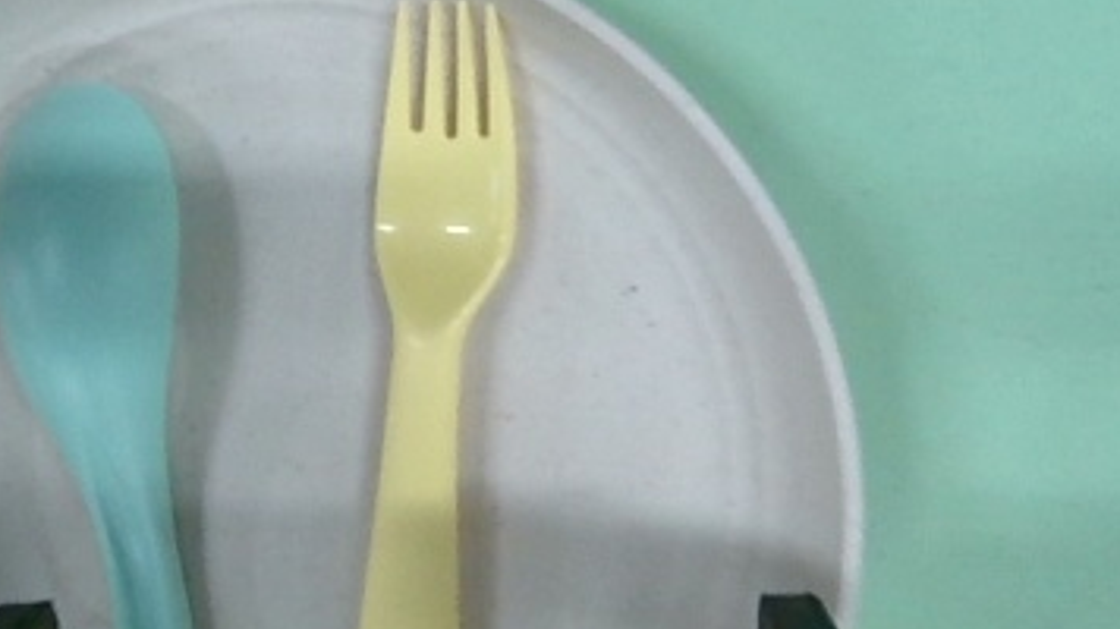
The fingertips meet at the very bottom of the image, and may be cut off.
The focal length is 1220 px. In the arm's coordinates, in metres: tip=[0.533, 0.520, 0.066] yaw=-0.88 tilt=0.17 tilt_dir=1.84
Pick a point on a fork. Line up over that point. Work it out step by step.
Fork: at (429, 429)
Going straight down, the gripper lands at: (479, 495)
Offset right in the picture ≈ -0.008 m
Offset up in the picture ≈ 0.013 m
Picture right, in the arm's axes = (cos(yaw), sin(yaw)) = (cos(-0.88), sin(-0.88)) = (0.637, -0.771)
Picture up, in the arm's axes = (-sin(yaw), cos(yaw)) = (0.771, 0.637)
Move = offset right × picture right + offset up × picture up = -0.008 × (0.637, -0.771) + 0.013 × (0.771, 0.637) = (0.005, 0.014) m
New position = tip + move = (0.533, 0.520) + (0.005, 0.014) = (0.538, 0.534) m
Distance to move = √(0.005² + 0.014²) = 0.015 m
Lined up before the move (within 0.02 m)? 0.015 < 0.02, so yes
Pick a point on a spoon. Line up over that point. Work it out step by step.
Spoon: at (111, 334)
Going straight down, the gripper lands at: (479, 495)
Offset right in the picture ≈ -0.062 m
Offset up in the picture ≈ 0.032 m
Picture right, in the arm's axes = (cos(yaw), sin(yaw)) = (cos(-0.88), sin(-0.88)) = (0.637, -0.771)
Picture up, in the arm's axes = (-sin(yaw), cos(yaw)) = (0.771, 0.637)
Move = offset right × picture right + offset up × picture up = -0.062 × (0.637, -0.771) + 0.032 × (0.771, 0.637) = (-0.015, 0.068) m
New position = tip + move = (0.533, 0.520) + (-0.015, 0.068) = (0.518, 0.588) m
Distance to move = √((-0.015)² + 0.068²) = 0.070 m
Lined up before the move (within 0.02 m)? 0.070 ≥ 0.02, so no
